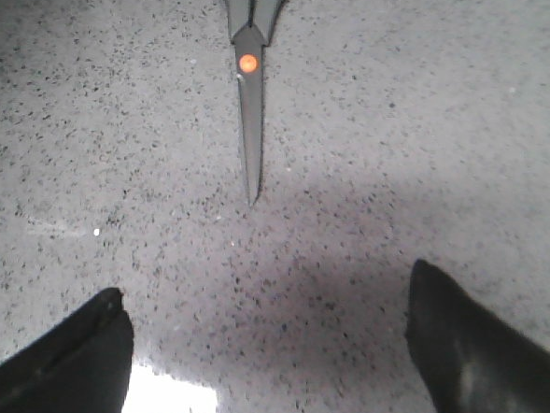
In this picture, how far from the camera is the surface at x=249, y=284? 24 centimetres.
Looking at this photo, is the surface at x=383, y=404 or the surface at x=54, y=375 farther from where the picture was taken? The surface at x=383, y=404.
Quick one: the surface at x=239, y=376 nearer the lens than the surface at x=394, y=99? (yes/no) Yes.
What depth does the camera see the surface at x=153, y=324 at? 23 centimetres.
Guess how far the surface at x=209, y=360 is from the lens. 23 centimetres.
